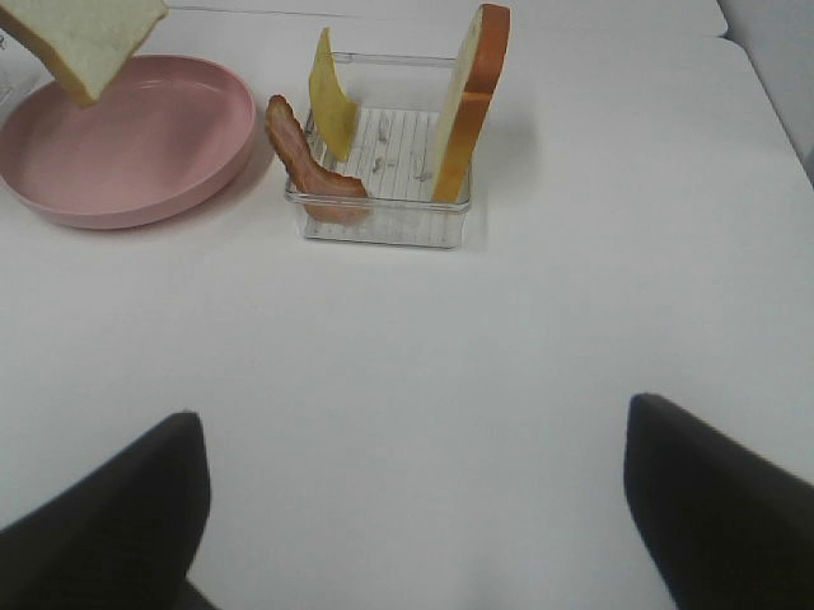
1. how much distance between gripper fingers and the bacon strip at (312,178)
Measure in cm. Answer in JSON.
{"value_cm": 36.0}
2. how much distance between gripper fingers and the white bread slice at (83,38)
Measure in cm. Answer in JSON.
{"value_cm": 40.7}
